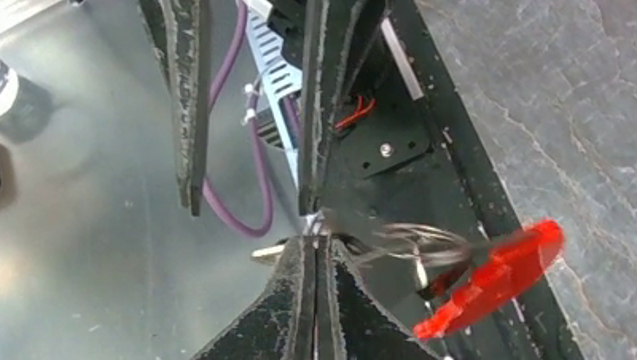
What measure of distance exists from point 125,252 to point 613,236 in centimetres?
40.7

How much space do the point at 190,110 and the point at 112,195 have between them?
52.5 cm

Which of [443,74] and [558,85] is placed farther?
[443,74]

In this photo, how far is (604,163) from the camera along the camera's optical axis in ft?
1.664

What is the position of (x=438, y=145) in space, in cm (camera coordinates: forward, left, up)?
(55.6, -9.8, 2.8)

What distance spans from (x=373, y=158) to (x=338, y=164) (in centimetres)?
3.0

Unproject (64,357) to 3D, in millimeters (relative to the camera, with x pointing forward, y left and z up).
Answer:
(602, 222, -155)

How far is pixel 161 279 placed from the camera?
1.957 feet

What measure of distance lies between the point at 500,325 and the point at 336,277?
15.90 inches

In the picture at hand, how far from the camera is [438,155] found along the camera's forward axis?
0.552 meters

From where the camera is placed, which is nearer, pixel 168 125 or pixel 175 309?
pixel 175 309

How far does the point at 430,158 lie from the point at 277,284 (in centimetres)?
44.9

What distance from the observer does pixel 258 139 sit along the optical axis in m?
0.611

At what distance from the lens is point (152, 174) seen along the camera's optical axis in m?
0.638

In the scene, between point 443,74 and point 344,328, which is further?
point 443,74

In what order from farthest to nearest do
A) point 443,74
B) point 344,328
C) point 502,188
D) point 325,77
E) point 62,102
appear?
point 62,102 > point 443,74 > point 502,188 > point 325,77 > point 344,328

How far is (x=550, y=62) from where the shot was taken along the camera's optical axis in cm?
54.8

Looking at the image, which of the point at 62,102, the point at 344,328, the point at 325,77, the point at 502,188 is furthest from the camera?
the point at 62,102

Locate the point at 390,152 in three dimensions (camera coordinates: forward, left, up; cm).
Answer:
(55.8, -5.9, 2.3)

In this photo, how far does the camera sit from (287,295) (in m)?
0.110

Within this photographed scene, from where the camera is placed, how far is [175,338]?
57.2cm

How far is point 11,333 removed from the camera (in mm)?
629
